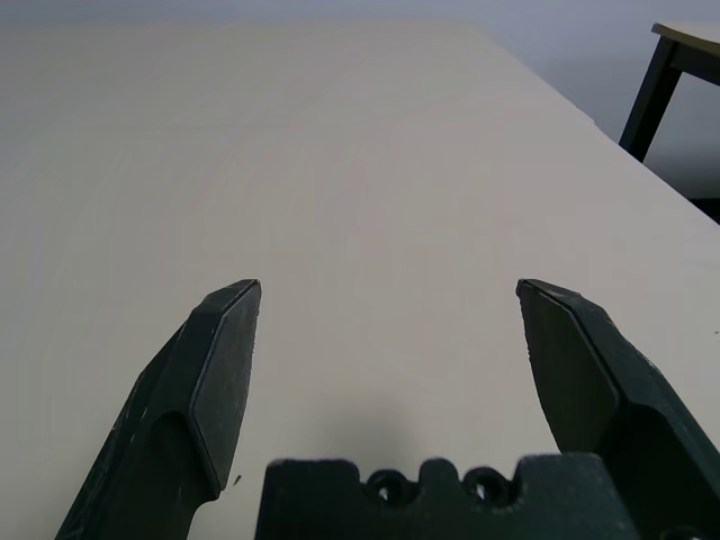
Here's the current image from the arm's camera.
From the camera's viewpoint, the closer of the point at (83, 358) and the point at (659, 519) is the point at (659, 519).
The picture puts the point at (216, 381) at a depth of 87 mm.
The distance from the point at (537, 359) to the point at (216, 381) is 77 mm.
